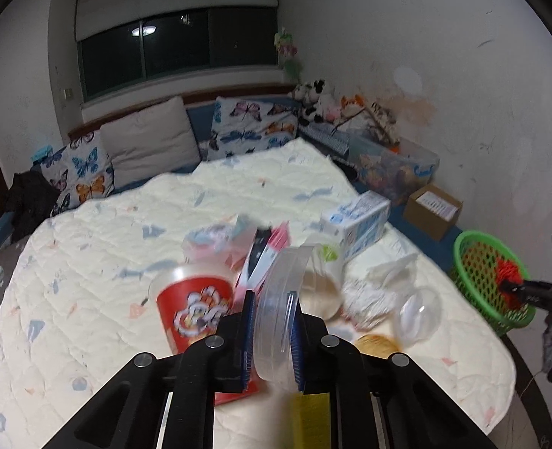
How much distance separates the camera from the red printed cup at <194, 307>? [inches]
about 6.5in
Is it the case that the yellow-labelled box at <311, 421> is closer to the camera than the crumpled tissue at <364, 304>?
yep
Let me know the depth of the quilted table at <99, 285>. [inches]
about 10.2in
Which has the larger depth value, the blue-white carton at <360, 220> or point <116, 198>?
point <116, 198>
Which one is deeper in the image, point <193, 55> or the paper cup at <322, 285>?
point <193, 55>
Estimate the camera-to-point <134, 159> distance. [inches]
about 48.4in
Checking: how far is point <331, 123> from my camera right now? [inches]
about 54.2in
